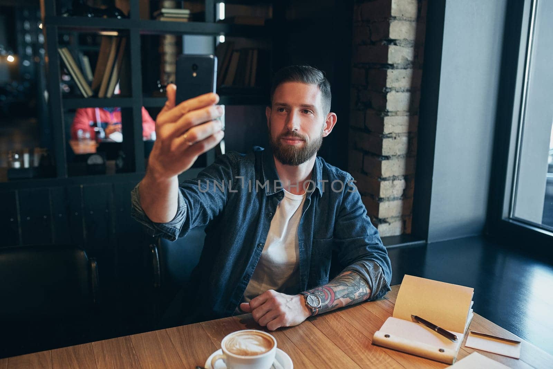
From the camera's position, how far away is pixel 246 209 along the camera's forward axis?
1.58 meters

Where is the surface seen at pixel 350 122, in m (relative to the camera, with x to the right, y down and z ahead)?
(0.38, -0.31, 2.43)

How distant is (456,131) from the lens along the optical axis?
7.34 ft

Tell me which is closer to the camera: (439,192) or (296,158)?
(296,158)

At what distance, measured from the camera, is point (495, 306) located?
1678mm

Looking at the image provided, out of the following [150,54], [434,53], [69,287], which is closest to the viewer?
[69,287]

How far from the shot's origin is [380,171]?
226 centimetres

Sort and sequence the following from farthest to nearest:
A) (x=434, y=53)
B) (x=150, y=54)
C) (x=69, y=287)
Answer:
(x=150, y=54), (x=434, y=53), (x=69, y=287)

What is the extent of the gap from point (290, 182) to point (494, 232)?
1282 millimetres

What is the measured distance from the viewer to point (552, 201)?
2180 mm

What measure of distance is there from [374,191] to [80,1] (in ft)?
5.71

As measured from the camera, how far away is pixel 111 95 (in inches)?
99.0

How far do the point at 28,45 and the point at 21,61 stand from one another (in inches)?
26.1

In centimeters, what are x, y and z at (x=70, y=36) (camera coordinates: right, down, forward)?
(-322, -231, 745)

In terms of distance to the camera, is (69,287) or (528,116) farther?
(528,116)

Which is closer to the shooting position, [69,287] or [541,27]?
[69,287]

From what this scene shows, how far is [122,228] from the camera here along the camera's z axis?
2.55m

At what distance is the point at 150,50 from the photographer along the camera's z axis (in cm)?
425

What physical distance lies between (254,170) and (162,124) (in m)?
0.74

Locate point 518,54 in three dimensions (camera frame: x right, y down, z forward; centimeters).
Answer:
(112, -60, 220)

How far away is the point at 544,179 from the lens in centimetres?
226

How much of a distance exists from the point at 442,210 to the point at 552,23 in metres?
0.97

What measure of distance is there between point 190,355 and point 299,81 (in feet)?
3.13
